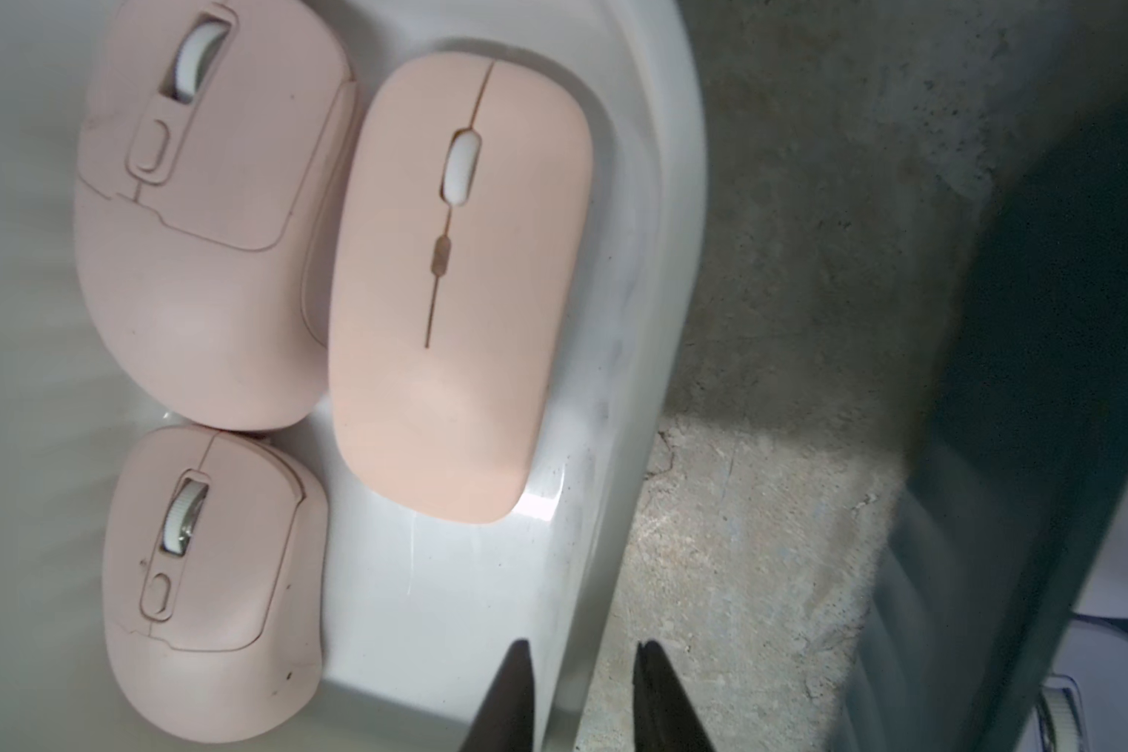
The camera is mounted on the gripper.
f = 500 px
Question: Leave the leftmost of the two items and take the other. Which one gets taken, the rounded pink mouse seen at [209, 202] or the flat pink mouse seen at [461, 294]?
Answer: the flat pink mouse

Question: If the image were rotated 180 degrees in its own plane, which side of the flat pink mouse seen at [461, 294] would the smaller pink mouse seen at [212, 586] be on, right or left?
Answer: right

